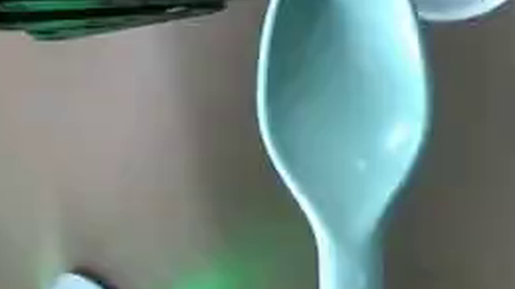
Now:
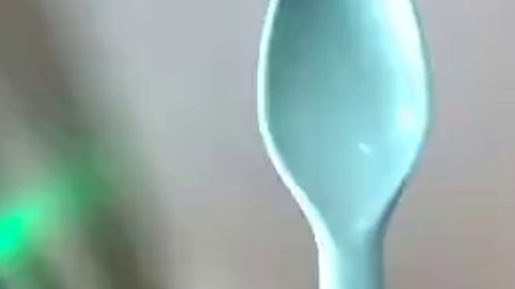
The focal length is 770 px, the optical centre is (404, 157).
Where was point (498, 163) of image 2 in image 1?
out of view
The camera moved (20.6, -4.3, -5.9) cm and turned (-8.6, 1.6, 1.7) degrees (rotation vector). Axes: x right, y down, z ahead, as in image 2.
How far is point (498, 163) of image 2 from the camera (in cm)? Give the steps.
In image 1: out of view, so can't triangulate
Estimated depth ≈ 36.4 cm
